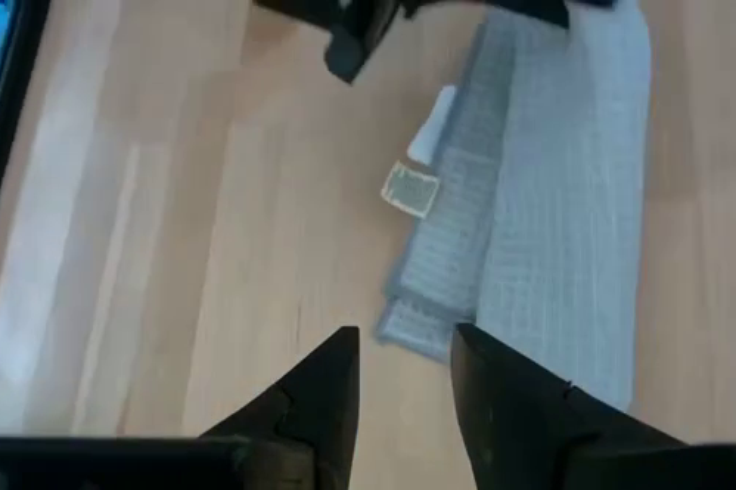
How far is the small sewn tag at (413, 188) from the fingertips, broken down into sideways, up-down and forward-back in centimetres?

2.3 cm right, 0.4 cm up and 18.8 cm forward, relative to the hand.

